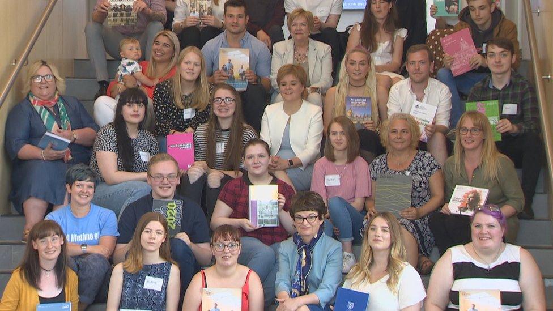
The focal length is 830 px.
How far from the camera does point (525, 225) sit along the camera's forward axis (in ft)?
17.4

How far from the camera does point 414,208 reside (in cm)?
522

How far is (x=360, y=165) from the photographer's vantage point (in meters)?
5.52

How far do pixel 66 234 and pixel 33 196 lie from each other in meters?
0.68

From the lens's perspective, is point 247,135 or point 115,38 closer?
point 247,135

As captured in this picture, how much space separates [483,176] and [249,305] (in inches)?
70.1

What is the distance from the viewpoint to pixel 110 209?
207 inches

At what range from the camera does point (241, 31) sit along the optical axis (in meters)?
7.01

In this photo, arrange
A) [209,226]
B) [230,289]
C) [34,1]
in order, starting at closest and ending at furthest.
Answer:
[230,289], [209,226], [34,1]

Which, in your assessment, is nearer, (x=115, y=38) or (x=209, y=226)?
(x=209, y=226)

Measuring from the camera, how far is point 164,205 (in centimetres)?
487

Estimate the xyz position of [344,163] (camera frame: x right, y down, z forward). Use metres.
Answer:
(0.46, 0.06, 5.56)

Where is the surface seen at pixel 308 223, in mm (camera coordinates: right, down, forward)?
(181, 385, 4676)

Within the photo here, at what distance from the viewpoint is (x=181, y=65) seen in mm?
6219

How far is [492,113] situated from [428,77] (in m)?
0.74

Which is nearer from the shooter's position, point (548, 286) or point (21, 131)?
point (548, 286)

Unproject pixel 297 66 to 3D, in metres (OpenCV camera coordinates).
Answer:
(0.16, -0.68, 6.29)

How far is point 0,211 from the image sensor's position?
5598 millimetres

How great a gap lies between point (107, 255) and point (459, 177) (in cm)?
227

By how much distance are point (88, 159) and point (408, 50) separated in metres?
2.53

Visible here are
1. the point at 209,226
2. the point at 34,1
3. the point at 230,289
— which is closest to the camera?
the point at 230,289

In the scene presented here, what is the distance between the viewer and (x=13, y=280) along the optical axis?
14.6 ft

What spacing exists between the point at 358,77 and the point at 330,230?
66.9 inches
